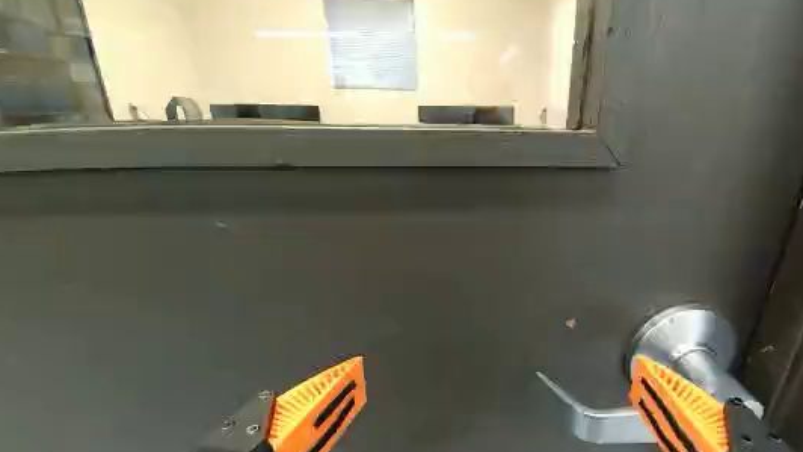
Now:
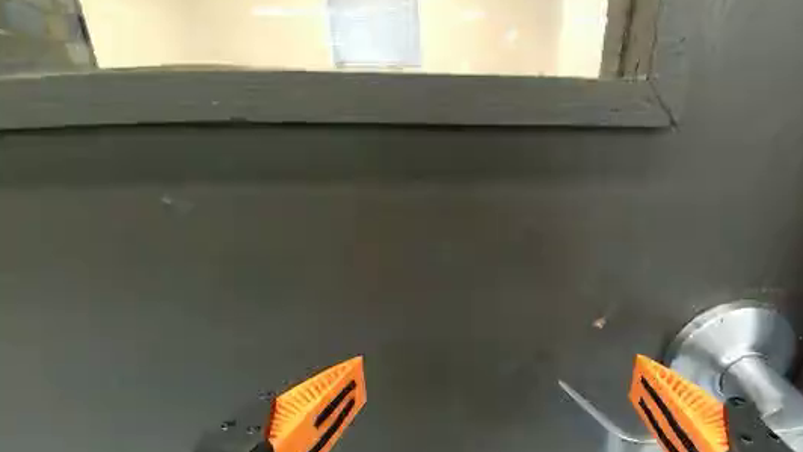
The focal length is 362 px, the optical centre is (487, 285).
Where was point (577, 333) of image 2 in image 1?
[550, 333]
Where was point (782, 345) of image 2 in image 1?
[725, 341]
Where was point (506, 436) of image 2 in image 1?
[482, 426]
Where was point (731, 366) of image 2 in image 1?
[680, 359]
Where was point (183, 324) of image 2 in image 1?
[189, 323]
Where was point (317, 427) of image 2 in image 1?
on the gripper
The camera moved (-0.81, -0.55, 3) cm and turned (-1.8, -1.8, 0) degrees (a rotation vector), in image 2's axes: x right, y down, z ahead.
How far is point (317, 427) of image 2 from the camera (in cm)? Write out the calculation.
Match in image 1: it moves with the camera, so can't triangulate
Depth ≈ 14.3 cm
